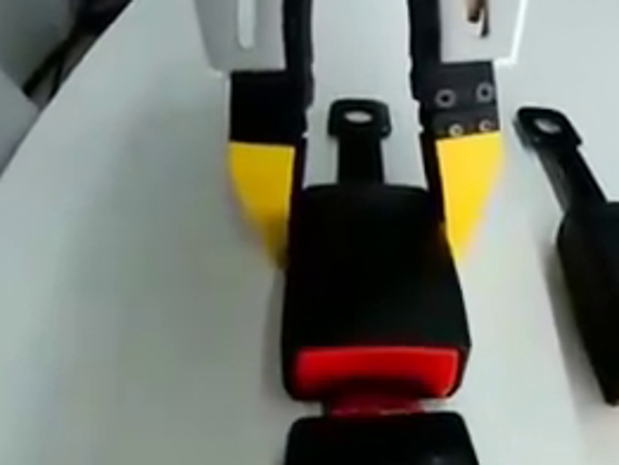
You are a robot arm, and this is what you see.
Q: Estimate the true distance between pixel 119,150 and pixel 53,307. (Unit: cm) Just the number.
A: 9.2
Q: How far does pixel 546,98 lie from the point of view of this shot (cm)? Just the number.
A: 25.0
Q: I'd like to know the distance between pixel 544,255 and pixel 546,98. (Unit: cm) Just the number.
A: 11.9
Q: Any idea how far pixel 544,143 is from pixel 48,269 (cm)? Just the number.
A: 22.4
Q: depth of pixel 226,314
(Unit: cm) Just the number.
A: 16.8
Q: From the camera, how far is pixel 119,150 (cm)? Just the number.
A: 23.7
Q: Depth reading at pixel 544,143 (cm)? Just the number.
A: 21.1
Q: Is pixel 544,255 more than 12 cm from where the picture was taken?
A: Yes
